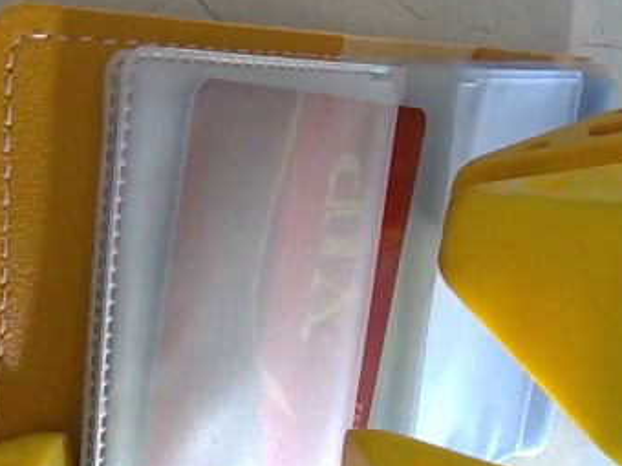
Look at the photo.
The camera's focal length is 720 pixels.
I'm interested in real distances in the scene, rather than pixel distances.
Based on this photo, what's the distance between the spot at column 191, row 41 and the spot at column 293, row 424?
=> roughly 6.4 cm
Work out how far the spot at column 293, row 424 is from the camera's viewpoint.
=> Estimated at 11.8 cm.
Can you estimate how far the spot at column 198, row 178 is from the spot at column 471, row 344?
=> Best guess: 8.8 cm.
